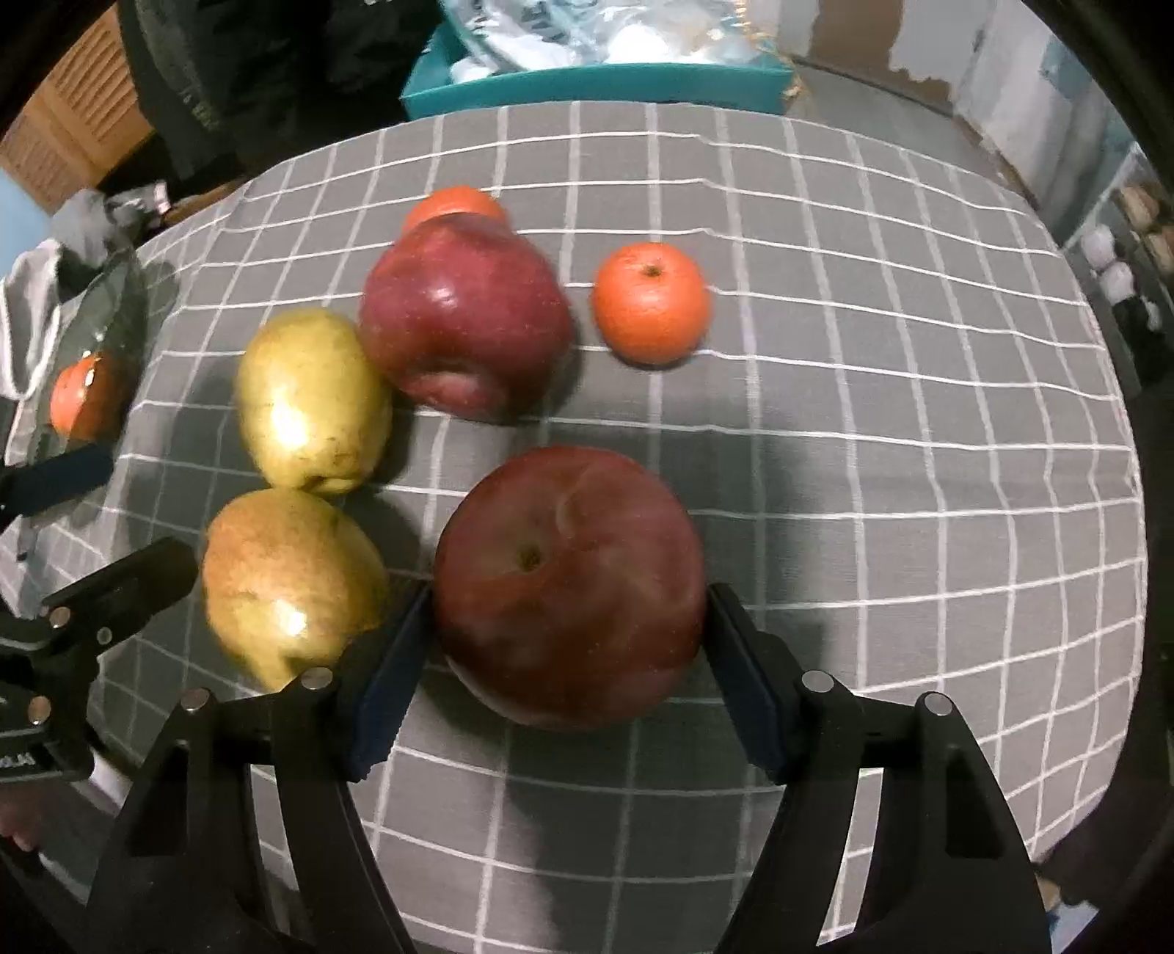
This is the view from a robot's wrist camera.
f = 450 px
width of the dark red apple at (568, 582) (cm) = 6.1
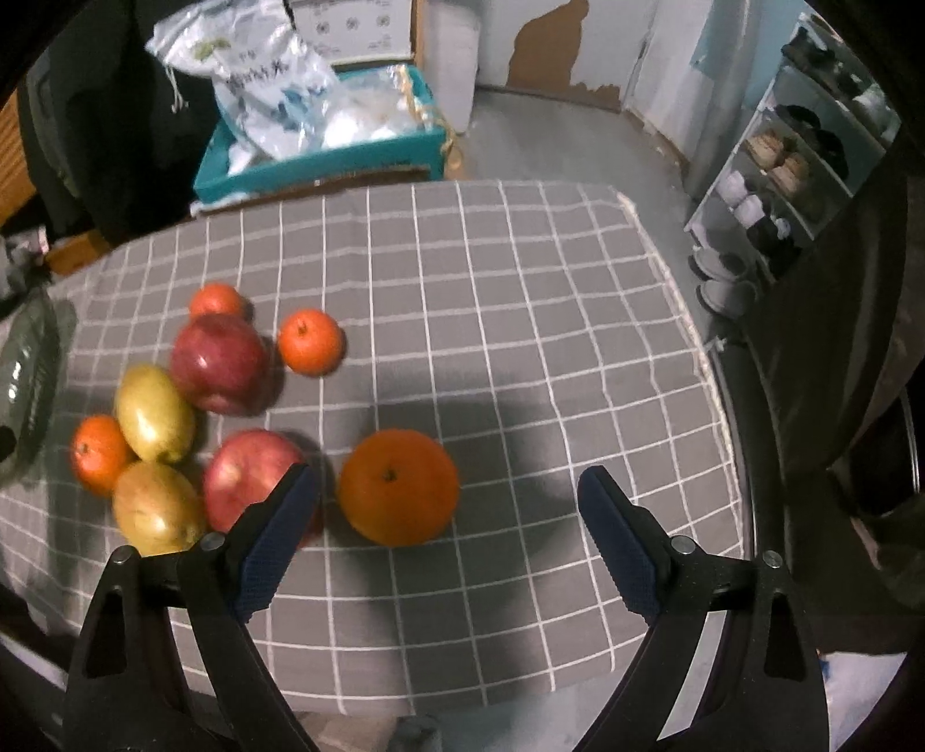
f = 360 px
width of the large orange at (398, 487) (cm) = 6.3
